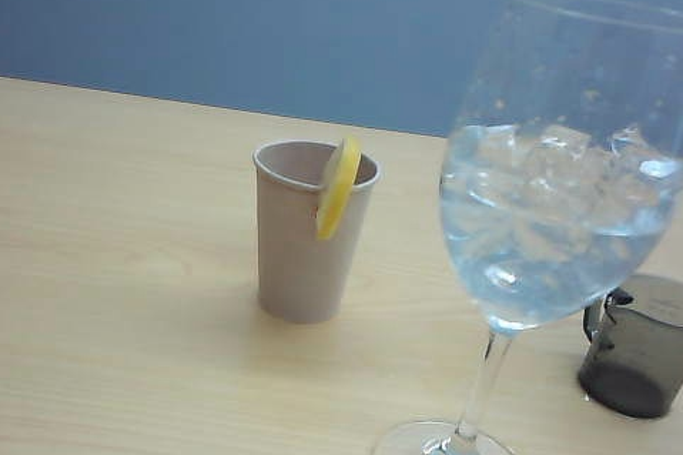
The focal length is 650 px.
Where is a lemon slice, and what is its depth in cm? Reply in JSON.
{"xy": [338, 174], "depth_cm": 30.8}
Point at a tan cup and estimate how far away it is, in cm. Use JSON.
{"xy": [304, 270], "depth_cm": 37.0}
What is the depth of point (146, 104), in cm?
72.6
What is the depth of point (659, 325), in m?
0.32
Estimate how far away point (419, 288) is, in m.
0.45
